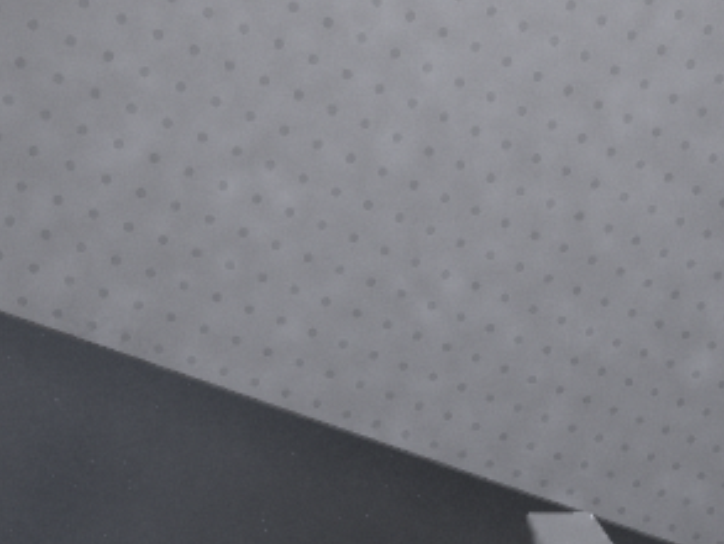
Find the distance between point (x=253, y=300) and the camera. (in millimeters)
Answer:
324
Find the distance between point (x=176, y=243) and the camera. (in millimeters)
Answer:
313
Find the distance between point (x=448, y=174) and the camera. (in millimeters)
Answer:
330
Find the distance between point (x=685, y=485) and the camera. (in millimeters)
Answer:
383
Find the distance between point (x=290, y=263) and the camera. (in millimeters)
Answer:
324
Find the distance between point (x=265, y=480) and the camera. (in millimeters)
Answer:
1296
